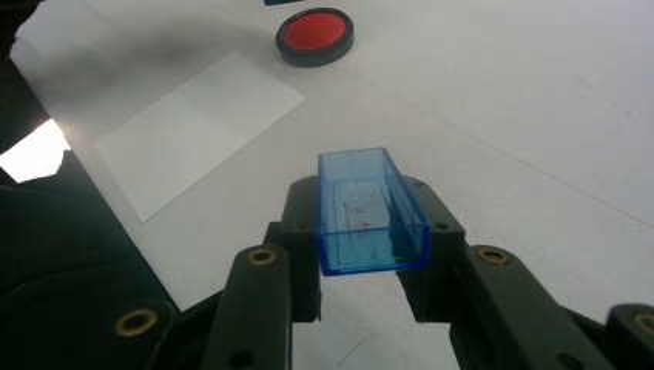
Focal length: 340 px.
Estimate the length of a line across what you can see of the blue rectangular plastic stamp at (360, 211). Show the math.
Actual size ≈ 2.5 cm
Endpoints: (318, 215), (418, 206)
Size in pixels = √((418 − 318)² + (215 − 206)²) = 100 px
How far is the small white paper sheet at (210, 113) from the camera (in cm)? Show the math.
Actual size ≈ 14.5 cm
Endpoints: (119, 182), (266, 72)
Size in pixels = √((266 − 119)² + (182 − 72)²) = 184 px
Depth = focal length × actual size / size in pixels = 340 × 14.5 / 184 = 26.8 cm
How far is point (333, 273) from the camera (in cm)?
7.8
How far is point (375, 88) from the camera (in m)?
0.256
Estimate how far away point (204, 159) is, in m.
0.246
